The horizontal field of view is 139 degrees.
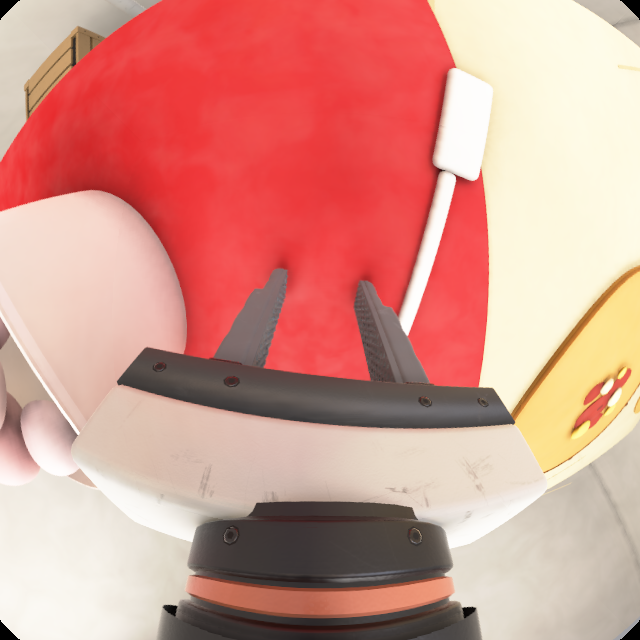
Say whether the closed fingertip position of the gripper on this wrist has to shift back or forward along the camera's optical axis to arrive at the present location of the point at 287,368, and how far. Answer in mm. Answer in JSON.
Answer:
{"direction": "forward", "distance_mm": 44}

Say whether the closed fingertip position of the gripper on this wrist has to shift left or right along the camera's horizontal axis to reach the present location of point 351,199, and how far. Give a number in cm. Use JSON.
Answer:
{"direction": "right", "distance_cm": 2.2}

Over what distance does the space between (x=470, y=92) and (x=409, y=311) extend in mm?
187

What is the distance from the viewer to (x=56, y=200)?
11.3 cm

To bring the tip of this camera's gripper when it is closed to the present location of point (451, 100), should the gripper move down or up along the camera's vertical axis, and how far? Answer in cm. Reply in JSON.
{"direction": "up", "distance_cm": 13.2}

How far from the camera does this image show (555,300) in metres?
0.21

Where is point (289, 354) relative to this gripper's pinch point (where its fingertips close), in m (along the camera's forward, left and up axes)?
(0.036, 0.030, -0.057)

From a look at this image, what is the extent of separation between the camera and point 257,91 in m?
0.14

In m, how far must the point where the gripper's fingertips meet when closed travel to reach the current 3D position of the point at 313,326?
0.04

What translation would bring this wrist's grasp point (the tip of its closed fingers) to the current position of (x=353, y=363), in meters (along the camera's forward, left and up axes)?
(0.040, -0.031, -0.066)

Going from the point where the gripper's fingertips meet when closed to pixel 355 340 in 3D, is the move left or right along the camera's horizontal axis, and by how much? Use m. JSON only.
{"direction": "right", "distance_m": 0.031}

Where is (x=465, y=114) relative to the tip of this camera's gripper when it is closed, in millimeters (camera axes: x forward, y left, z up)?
(-77, -104, 124)

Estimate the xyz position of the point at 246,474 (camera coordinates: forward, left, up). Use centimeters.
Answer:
(4.7, 1.5, -3.2)

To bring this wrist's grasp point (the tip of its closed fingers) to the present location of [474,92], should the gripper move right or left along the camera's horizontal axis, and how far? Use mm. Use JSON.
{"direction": "right", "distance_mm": 113}

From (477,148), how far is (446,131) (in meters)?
0.03

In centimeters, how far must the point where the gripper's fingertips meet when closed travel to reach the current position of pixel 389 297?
5.7

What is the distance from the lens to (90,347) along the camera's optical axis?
4.20 inches

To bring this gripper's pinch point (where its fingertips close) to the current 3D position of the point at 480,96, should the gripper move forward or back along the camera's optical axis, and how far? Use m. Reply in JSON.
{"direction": "back", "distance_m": 0.087}

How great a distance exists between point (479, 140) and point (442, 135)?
3.1cm

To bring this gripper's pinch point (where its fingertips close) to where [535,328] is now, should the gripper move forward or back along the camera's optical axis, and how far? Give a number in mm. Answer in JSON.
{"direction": "forward", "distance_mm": 24}
